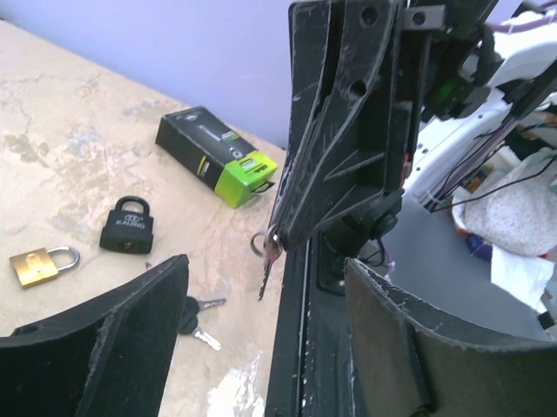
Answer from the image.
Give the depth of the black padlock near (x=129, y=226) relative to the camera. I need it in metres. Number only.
0.401
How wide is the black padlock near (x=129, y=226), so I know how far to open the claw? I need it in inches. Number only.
2.1
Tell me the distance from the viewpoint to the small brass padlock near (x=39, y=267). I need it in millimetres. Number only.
340
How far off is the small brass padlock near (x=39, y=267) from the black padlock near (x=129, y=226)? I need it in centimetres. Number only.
9.7
